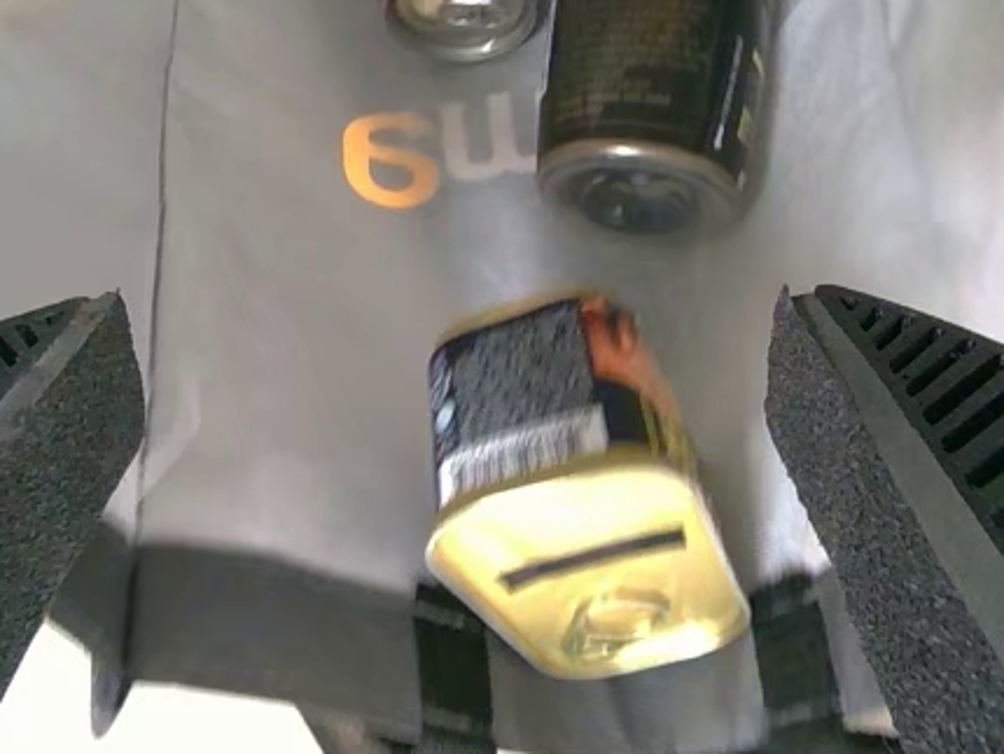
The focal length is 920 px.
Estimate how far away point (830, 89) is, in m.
0.31
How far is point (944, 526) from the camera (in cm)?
7.3
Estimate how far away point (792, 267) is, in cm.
28.5
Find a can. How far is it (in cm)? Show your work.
Position in the image: (573, 533)
Edges: (431, 539), (692, 451)
Size in the image = sqrt((692 - 431)^2 + (539 - 451)^2) = 275 px
Physical size: about 5.6 cm
Depth = focal length * physical size / size in the image = 920 * 5.6 / 275 = 18.7 cm
